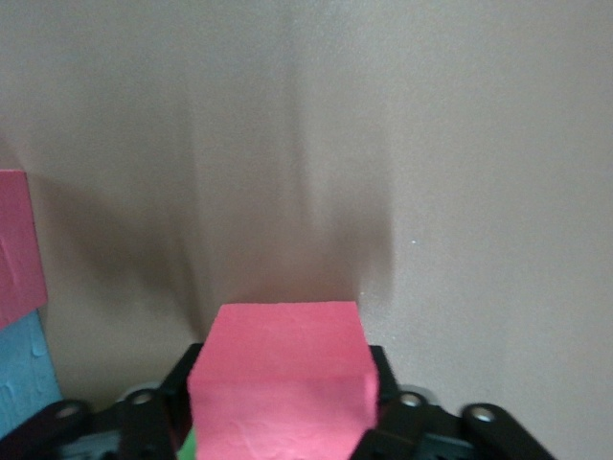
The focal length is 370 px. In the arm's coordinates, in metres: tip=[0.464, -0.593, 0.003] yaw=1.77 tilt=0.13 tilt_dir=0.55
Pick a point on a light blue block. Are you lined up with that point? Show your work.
Light blue block: pixel (29, 383)
Spot straight below the gripper: (286, 374)
Error right in the picture ≈ -0.111 m
Error up in the picture ≈ 0.001 m
Picture right, in the arm's axes = (cos(yaw), sin(yaw)) = (cos(1.77), sin(1.77)) = (-0.198, 0.980)
Picture up, in the arm's axes = (-sin(yaw), cos(yaw)) = (-0.980, -0.198)
Move = error right * picture right + error up * picture up = -0.111 * (-0.198, 0.980) + 0.001 * (-0.980, -0.198) = (0.021, -0.109) m
Goal = tip + move = (0.464, -0.593) + (0.021, -0.109) = (0.485, -0.702) m
Distance to move = sqrt(0.021^2 + (-0.109)^2) = 0.111 m
Lined up (within 0.02 m)? 0.111 >= 0.02, so no
